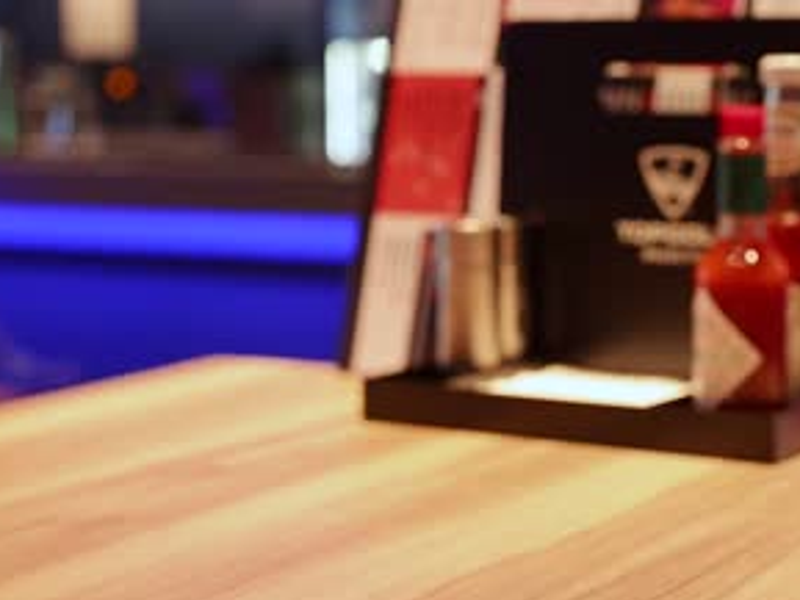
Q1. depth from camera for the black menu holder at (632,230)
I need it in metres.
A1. 1.6 m

